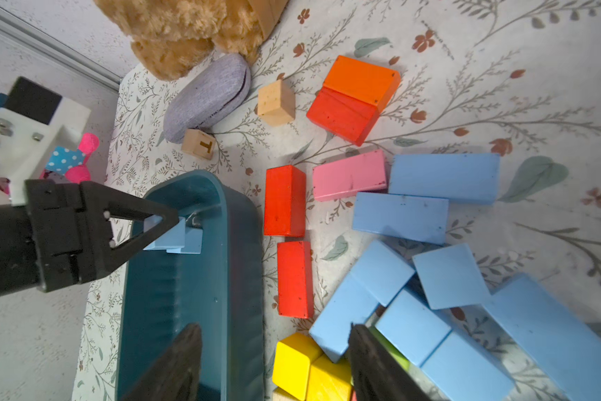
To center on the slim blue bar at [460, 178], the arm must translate right.
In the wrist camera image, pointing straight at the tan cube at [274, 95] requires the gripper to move up.
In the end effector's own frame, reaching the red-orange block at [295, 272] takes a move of 1.6 centimeters to the right, 5.5 centimeters down and 9.9 centimeters forward.
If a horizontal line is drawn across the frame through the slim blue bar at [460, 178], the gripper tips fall below it.
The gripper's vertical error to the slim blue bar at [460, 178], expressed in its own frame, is 3.4 centimeters up.
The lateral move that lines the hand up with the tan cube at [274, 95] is 0.3 centimeters to the left.
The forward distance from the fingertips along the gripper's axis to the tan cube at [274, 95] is 19.5 centimeters.
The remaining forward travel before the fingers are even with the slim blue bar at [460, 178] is 8.4 centimeters.
